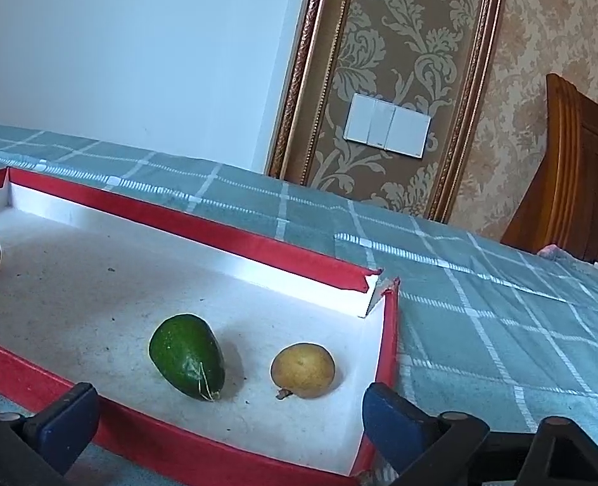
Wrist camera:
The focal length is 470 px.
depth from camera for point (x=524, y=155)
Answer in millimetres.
I'd estimate 1046 millimetres.
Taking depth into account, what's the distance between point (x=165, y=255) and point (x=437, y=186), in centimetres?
About 74.4 centimetres, straight-line.
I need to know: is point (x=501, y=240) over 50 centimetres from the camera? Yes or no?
Yes
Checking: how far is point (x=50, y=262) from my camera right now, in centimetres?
Somewhere near 27.6 centimetres.
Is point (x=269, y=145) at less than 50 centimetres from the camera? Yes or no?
No
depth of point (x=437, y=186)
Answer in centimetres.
Point (x=437, y=186) sits about 95.0 centimetres away.
